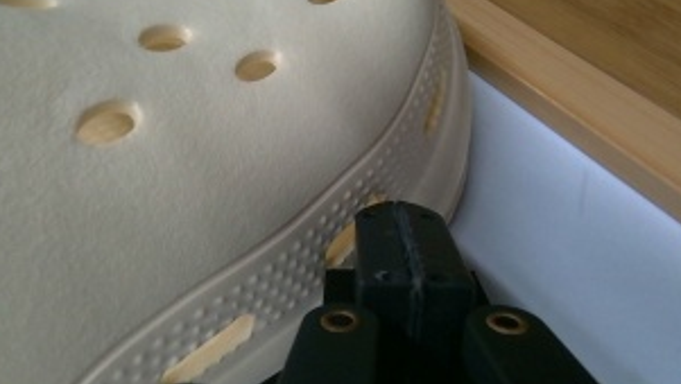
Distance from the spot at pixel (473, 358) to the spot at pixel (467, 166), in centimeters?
Roughly 8.3 cm.
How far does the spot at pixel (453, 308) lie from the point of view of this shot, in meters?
Roughly 0.073 m.
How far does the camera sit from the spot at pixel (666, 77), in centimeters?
Roughly 14.5 cm.
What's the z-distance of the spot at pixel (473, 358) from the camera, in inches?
Roughly 2.6 in.
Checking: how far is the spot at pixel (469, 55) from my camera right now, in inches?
Roughly 6.4 in.
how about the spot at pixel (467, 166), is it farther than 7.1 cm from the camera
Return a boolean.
True
